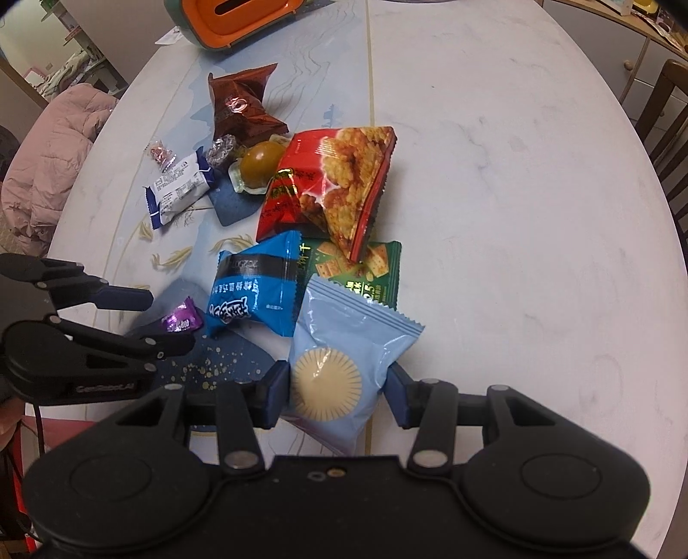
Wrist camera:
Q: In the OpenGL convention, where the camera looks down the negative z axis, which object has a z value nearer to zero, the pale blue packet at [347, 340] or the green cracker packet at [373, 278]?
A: The pale blue packet
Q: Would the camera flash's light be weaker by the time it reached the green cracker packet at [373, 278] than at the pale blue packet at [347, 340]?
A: Yes
